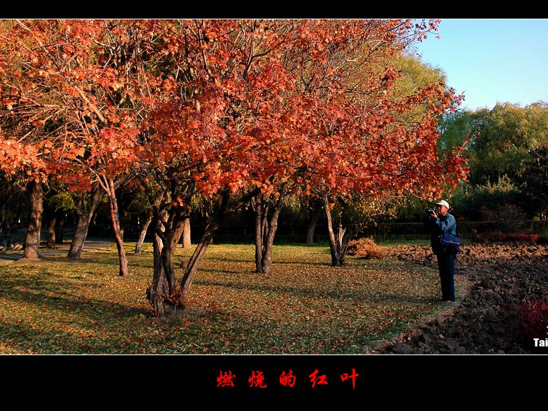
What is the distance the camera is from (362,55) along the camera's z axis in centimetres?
1054

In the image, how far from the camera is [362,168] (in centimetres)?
813

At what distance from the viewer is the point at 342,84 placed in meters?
10.2

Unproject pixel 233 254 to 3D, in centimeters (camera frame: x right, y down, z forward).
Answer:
(-202, 245, 2370)

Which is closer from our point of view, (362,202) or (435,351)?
(435,351)

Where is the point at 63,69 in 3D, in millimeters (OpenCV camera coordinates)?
(-3424, -2213, 7683)

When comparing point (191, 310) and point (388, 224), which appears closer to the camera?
point (191, 310)

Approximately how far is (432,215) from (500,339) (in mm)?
3120

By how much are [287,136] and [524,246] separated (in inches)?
673

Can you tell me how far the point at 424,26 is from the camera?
9.59m

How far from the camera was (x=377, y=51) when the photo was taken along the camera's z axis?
10734mm

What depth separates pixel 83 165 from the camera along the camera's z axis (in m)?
8.98

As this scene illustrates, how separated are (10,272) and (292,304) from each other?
433 inches

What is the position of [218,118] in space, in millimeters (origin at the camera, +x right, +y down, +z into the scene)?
(-828, -1304, 7011)

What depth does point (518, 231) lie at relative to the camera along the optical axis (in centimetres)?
2537

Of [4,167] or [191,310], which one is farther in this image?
[191,310]

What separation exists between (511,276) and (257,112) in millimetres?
8270

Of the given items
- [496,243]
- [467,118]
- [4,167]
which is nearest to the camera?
[4,167]

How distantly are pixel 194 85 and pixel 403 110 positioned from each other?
488 centimetres

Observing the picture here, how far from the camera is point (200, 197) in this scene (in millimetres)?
19349

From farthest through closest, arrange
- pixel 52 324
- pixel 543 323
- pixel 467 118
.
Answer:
pixel 467 118 > pixel 52 324 > pixel 543 323

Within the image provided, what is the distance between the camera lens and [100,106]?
8.66 meters

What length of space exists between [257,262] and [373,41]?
26.2ft
